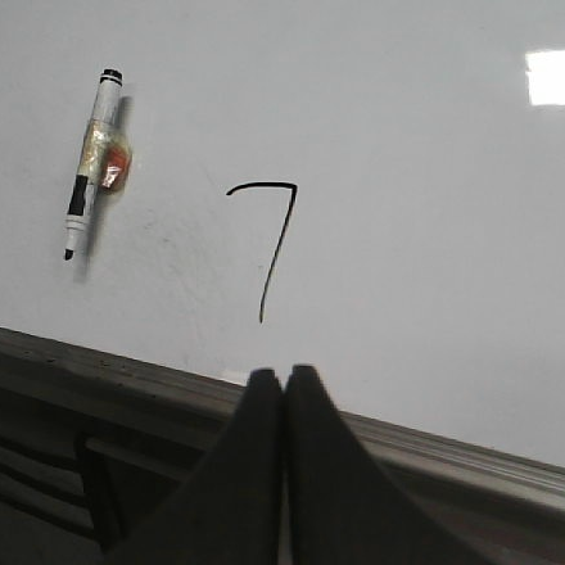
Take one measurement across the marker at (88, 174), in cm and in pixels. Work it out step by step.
Physical size ≈ 13.4 cm
Opposite edges: (70, 258), (112, 70)
Size in pixels = √((112 − 70)² + (258 − 70)²) = 193 px
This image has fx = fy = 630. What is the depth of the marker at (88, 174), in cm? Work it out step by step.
Distance from the camera = focal length × physical size / size in pixels = 630 × 13.4 / 193 = 43.7 cm
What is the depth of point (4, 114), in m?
0.519
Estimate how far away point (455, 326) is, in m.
0.305
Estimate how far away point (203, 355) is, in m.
0.372
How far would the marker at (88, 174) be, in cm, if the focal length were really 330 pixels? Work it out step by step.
Distance from the camera = focal length × physical size / size in pixels = 330 × 13.4 / 193 = 22.9 cm
